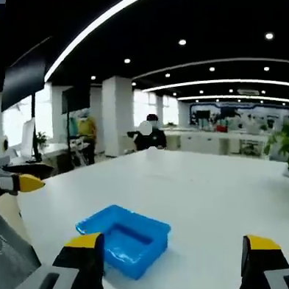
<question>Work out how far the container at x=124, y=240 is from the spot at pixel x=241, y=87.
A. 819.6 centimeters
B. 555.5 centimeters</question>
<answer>B. 555.5 centimeters</answer>
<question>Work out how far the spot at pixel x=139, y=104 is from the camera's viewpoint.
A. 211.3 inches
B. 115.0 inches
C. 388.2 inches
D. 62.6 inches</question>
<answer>A. 211.3 inches</answer>
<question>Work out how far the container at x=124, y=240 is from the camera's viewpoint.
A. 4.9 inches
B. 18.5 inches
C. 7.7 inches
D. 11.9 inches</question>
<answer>D. 11.9 inches</answer>
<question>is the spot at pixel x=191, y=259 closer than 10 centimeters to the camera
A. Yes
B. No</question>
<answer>B. No</answer>
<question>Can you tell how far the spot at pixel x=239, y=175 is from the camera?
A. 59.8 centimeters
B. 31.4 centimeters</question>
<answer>A. 59.8 centimeters</answer>
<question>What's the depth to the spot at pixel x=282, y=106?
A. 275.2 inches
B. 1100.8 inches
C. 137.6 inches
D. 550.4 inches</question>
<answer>C. 137.6 inches</answer>
